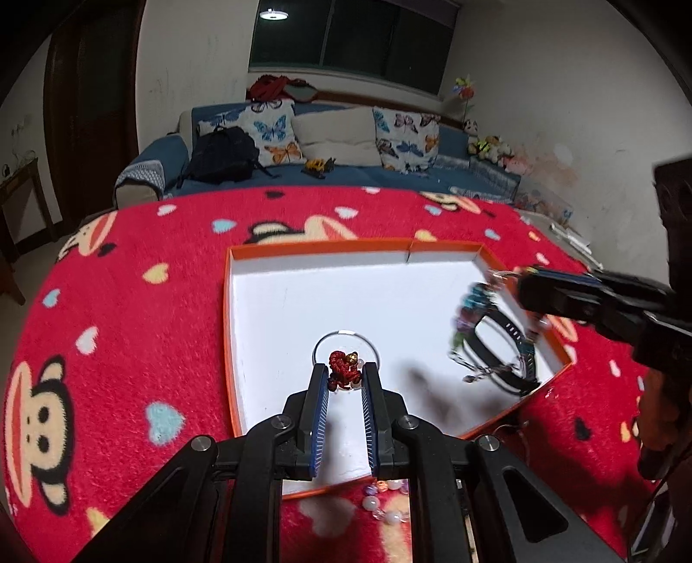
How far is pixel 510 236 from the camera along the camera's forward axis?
0.421 metres

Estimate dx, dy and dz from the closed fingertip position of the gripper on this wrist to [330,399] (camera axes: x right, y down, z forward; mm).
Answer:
(-10, 30, 38)

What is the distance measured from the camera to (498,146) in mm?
1717

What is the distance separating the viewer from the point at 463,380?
0.195 metres

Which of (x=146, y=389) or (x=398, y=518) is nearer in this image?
(x=398, y=518)

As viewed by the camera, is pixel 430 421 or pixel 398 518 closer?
pixel 398 518

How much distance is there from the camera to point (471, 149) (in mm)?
1902

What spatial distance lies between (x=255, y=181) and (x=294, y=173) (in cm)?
23.5

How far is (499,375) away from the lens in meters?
0.195

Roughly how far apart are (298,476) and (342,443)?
90 mm

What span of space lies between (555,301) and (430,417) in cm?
11.7

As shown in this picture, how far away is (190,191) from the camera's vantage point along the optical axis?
96.7 cm

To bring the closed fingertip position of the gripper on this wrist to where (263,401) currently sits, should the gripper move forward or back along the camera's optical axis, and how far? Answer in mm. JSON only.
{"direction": "forward", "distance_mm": 27}

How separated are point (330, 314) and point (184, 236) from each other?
205mm

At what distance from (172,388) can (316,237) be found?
21.9 cm

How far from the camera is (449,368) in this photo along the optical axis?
202 mm

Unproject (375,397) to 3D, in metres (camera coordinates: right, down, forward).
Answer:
(0.010, 0.035, 0.093)

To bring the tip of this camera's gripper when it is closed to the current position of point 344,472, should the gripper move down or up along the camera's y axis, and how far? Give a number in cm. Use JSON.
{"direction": "down", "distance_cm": 6.8}

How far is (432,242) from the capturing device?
0.280 metres

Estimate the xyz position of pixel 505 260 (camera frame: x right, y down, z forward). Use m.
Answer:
(0.244, -0.063, 0.352)

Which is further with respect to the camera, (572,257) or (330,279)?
(572,257)

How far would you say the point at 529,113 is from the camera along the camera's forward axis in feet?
4.600

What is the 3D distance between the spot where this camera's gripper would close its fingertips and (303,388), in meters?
0.054

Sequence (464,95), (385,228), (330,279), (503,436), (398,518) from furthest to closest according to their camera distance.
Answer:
1. (464,95)
2. (385,228)
3. (330,279)
4. (503,436)
5. (398,518)

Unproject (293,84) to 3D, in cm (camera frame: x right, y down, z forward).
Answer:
(-36.4, -146.8, 133.0)

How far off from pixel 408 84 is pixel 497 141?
1187 millimetres

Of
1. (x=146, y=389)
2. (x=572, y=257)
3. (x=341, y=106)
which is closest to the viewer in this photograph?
(x=146, y=389)
